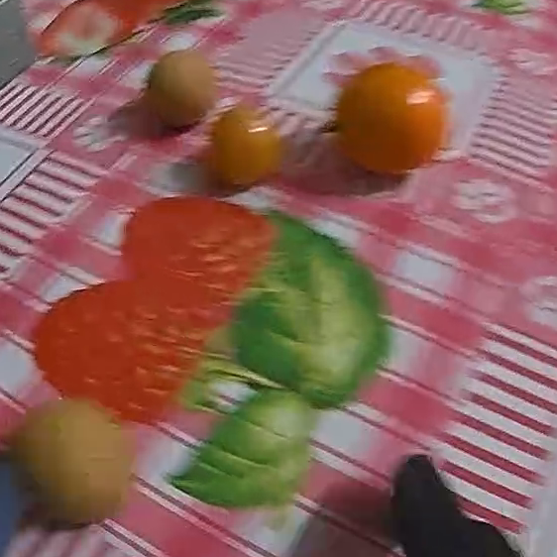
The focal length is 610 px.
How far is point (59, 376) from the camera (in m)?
0.153
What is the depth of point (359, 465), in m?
0.130
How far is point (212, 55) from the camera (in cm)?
23.1
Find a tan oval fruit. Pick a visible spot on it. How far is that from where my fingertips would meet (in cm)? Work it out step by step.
Where the fingertips would meet: pixel (205, 474), depth ~ 12.9 cm
Tan oval fruit: pixel (69, 446), depth ~ 12.0 cm
Ahead = object depth - fingertip depth = 12.0 - 12.9 = -0.9 cm
Right of the fingertips ~ -2.8 cm
Down from the fingertips ~ -0.8 cm
Distance = sqrt(ahead**2 + right**2 + down**2) = sqrt((-0.9)**2 + (-2.8)**2 + (-0.8)**2) = 3.0 cm
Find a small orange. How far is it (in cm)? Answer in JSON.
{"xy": [389, 106], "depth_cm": 15.9}
